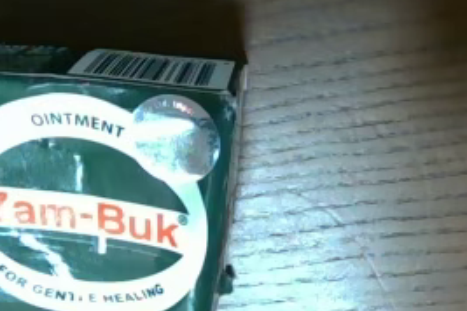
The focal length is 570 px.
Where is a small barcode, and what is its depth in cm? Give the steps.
Position in the image: (118, 65)
Endpoints: (78, 61), (230, 76)
Span in the image = sqrt((230 - 78)^2 + (76 - 61)^2) = 153 px
Physical span: about 2.9 cm
Distance = focal length * physical span / span in the image = 570 * 2.9 / 153 = 10.8 cm
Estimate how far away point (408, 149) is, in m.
0.129
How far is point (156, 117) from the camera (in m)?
0.093
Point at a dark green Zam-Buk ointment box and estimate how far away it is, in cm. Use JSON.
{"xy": [83, 142], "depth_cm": 9.5}
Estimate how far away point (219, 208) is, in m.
0.101
